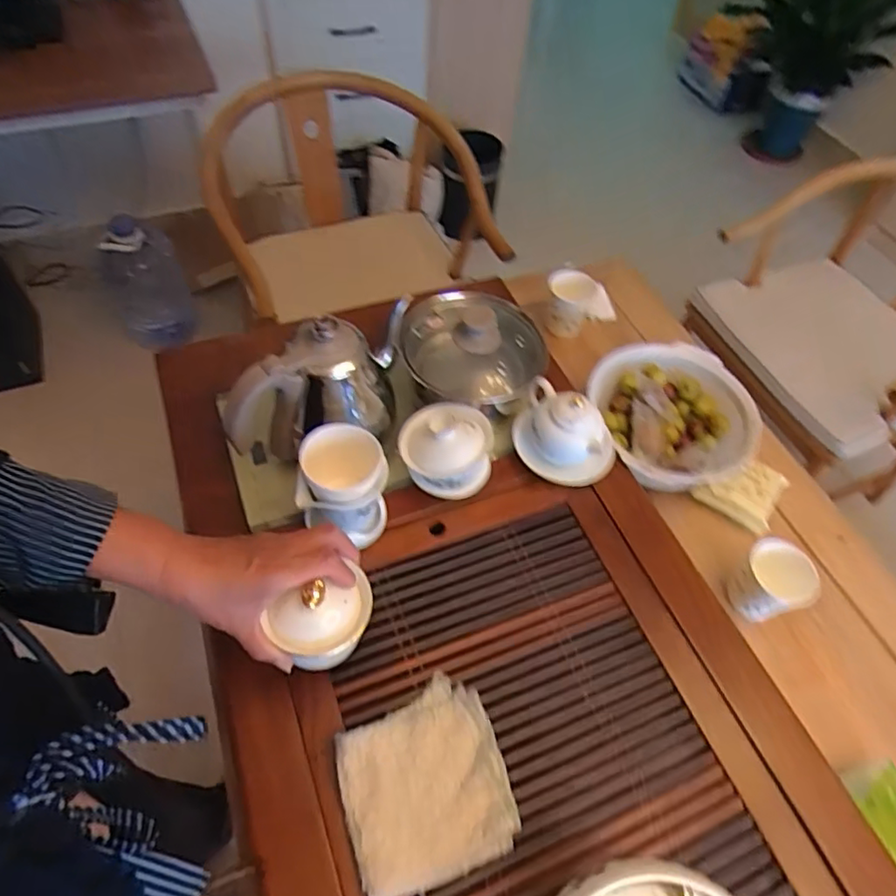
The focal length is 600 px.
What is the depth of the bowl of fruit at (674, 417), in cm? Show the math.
Edges: (592, 403), (755, 405)
Physical size ≈ 21.1 cm
Size in the image = √((755 - 592)² + (405 - 403)²) = 163 px
Distance from the camera = focal length × physical size / size in the image = 600 × 21.1 / 163 = 77.7 cm
